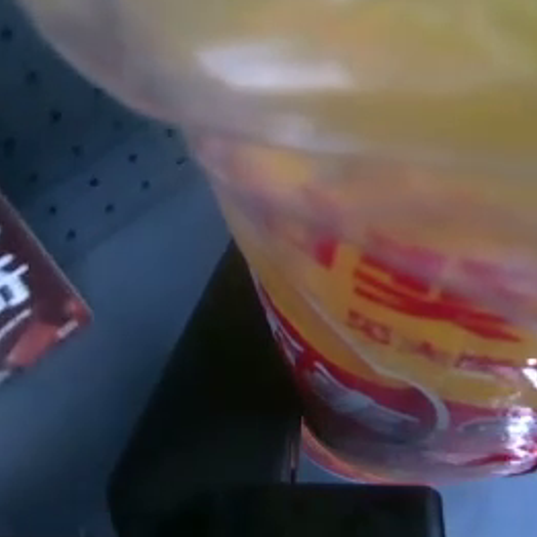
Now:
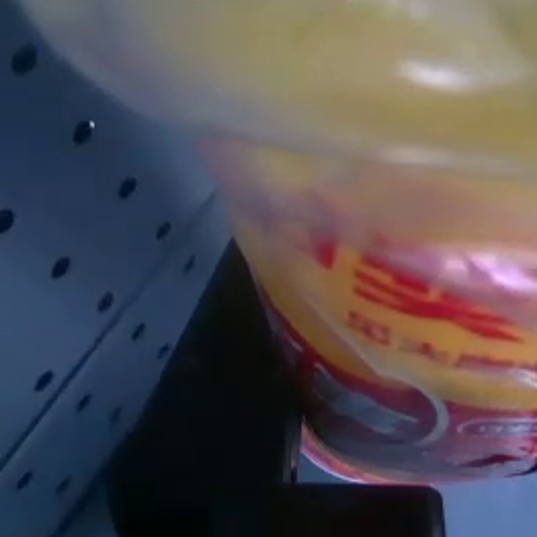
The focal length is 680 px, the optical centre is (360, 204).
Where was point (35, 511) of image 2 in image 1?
[166, 163]
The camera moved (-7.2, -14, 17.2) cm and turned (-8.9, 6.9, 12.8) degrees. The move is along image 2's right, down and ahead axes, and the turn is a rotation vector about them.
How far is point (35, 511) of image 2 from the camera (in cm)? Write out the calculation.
Match in image 1: (166, 163)
Lens distortion: small
With the camera's turn undone = (166, 163) rotated by (8.9, -6.9, -12.8) degrees = (53, 108)
Parallax in y = 108 − 511 = -403 px
Pixels from centre = 108 − 204 = -96 px
Depth = (focal length × move down − pixels from centre × move ahead) ÷ parallax = (680 × (-14) − (-96) × 17.2) ÷ (-403) = (-9520 − (-1651.2)) ÷ (-403) = -7868.8 ÷ (-403) = 19.5 cm
